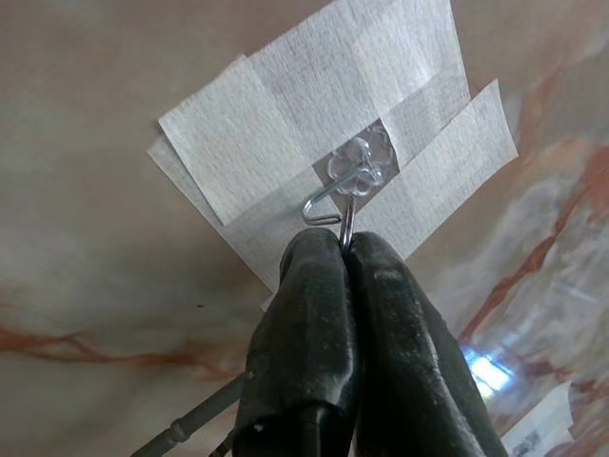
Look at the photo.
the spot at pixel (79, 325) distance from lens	10.7 centimeters.
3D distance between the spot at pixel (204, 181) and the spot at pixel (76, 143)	3.1 centimeters.
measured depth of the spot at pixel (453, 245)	15.6 centimeters.
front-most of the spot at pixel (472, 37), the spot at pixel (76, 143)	The spot at pixel (76, 143).
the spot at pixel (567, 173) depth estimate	16.7 centimeters.
